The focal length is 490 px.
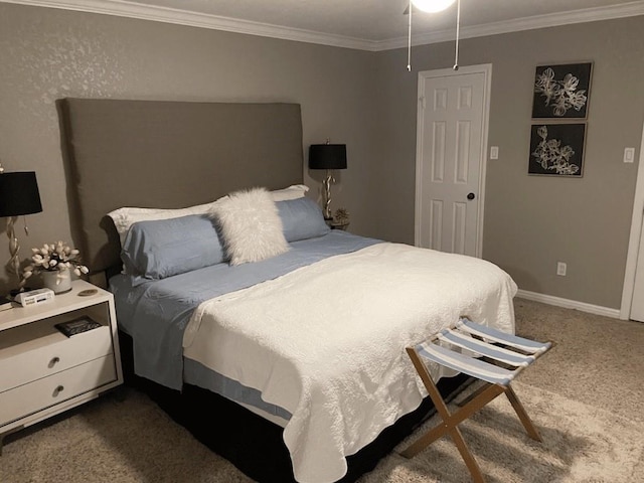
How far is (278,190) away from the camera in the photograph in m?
4.00

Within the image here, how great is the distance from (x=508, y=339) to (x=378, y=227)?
9.64 feet

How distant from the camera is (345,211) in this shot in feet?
14.6

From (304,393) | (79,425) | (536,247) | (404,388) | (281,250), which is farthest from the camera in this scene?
(536,247)

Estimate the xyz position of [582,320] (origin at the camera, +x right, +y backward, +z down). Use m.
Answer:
(1.99, -3.77, 0.60)

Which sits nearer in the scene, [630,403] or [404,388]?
[404,388]

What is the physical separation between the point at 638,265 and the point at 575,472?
213cm

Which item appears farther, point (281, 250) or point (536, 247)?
point (536, 247)

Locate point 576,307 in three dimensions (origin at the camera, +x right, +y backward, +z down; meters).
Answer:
(2.06, -4.00, 0.53)

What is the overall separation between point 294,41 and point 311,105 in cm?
54

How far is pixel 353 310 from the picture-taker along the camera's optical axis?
89.5 inches

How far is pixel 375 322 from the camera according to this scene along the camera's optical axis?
7.12 feet

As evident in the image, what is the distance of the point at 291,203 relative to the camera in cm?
369

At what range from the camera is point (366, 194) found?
5.05m

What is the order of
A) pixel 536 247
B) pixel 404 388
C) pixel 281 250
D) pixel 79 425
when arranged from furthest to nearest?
pixel 536 247, pixel 281 250, pixel 79 425, pixel 404 388

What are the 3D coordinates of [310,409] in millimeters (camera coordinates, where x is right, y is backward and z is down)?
(-43, -1819, 618)

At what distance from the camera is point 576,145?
148 inches

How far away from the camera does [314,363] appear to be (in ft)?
6.15

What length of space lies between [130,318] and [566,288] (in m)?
3.33

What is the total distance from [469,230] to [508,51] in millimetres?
1541

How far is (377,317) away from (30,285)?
2.08 m

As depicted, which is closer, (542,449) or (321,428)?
(321,428)

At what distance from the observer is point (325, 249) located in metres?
3.39
